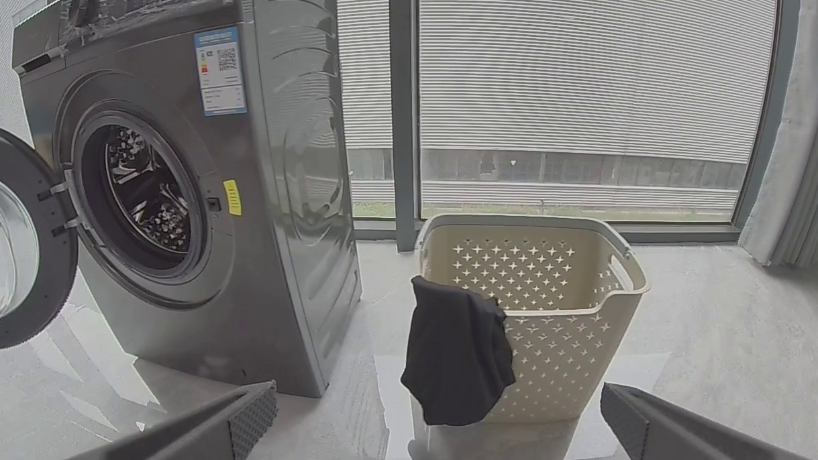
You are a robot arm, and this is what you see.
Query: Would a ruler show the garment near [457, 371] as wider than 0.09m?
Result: yes
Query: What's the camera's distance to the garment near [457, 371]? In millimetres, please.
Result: 479
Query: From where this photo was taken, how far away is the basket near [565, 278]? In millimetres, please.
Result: 738
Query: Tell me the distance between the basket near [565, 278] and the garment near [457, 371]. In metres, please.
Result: 0.377
